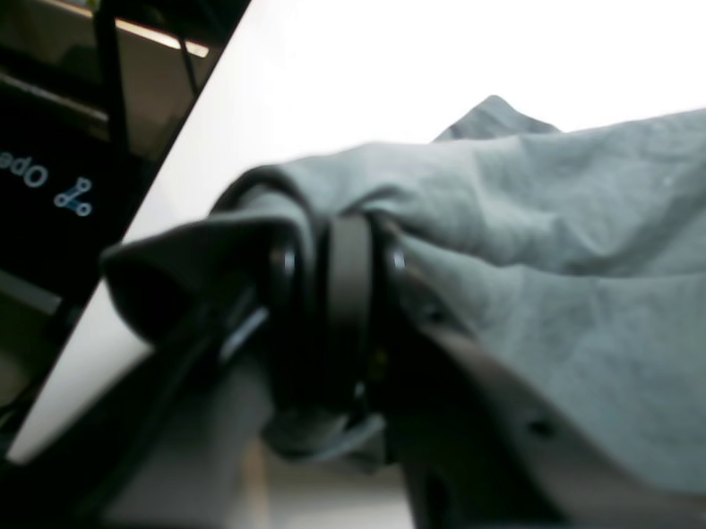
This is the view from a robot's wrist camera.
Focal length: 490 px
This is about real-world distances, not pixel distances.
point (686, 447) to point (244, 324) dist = 23.7 cm
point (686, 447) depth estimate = 23.0 cm
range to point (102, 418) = 6.0 cm
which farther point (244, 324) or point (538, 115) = point (538, 115)
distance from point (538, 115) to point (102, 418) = 34.2 cm
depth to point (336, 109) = 34.4 cm
